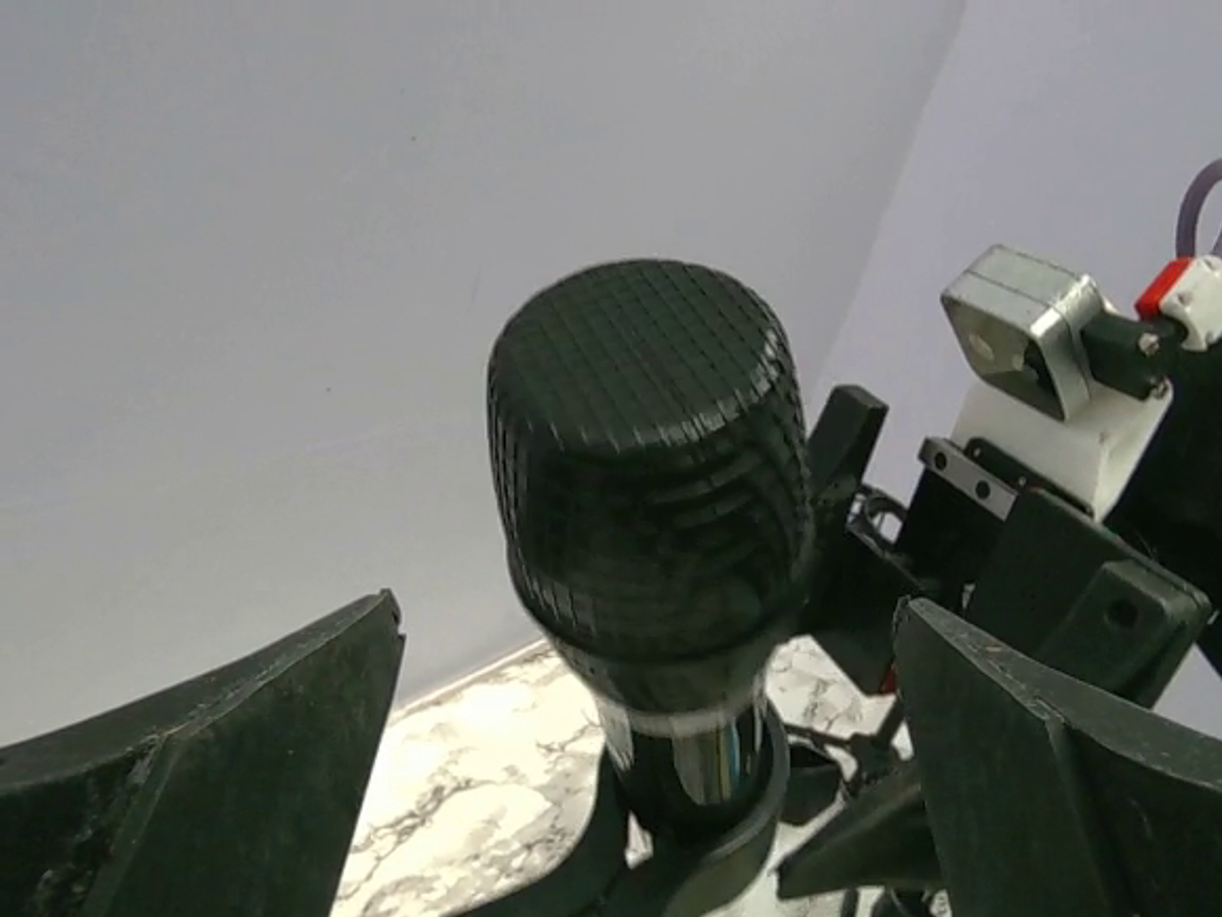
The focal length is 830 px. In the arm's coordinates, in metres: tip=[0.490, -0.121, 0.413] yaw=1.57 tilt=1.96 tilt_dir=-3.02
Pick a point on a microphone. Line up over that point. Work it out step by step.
Microphone: pixel (643, 395)
Spot straight below the gripper: (644, 619)
Gap right in the image ~ -0.011 m
Gap up in the image ~ -0.009 m (measured in the arm's xy plane; from this camera angle, the point appears above the landing spot)
Image right, in the arm's axes = (cos(yaw), sin(yaw)) = (cos(1.57), sin(1.57)) = (0.001, 1.000)
Image up, in the arm's axes = (-sin(yaw), cos(yaw)) = (-1.000, 0.001)
Move = gap right * image right + gap up * image up = -0.011 * (0.001, 1.000) + (-0.009) * (-1.000, 0.001) = (0.009, -0.011) m
Target = tip + move = (0.490, -0.121) + (0.009, -0.011) = (0.499, -0.132) m
Length of the move = sqrt(0.009**2 + (-0.011)**2) = 0.014 m
Lined up already (within 0.02 m)? 0.014 < 0.02, so yes
